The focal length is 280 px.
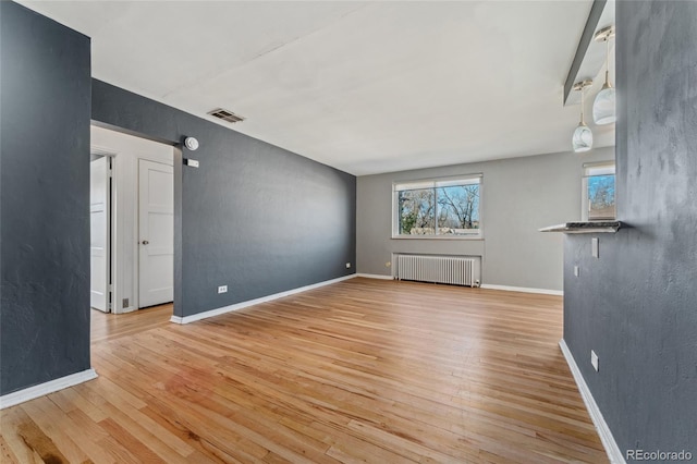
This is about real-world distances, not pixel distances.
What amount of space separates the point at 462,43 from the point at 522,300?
13.8 ft

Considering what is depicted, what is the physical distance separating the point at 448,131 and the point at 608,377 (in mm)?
3478

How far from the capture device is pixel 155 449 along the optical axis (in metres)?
1.46

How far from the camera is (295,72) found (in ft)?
8.66

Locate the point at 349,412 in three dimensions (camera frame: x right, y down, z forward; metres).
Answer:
(0.00, 1.14, 1.77)

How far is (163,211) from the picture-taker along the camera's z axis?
4.51 metres

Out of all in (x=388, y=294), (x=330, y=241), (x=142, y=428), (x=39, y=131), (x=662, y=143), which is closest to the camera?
(x=662, y=143)

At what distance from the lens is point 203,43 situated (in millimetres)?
2260

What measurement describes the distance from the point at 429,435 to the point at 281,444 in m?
0.81

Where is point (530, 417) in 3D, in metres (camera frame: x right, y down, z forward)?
(1.11, 1.13, 1.71)

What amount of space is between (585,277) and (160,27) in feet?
11.9

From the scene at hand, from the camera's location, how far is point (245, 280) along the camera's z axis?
4.33 m

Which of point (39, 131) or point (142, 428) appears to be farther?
point (39, 131)

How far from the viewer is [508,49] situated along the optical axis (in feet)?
7.48

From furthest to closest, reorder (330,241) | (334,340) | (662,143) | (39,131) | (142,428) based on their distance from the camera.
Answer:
1. (330,241)
2. (334,340)
3. (39,131)
4. (142,428)
5. (662,143)

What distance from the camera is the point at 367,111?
349 centimetres

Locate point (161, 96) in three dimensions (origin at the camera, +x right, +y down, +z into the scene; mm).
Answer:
(-2081, -1511, 3123)

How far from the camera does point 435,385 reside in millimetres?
2094

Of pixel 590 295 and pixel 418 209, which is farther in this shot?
pixel 418 209

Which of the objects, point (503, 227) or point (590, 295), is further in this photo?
point (503, 227)

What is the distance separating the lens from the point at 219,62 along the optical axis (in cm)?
251

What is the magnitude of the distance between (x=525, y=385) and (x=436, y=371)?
24.9 inches

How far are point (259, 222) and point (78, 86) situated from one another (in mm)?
2667
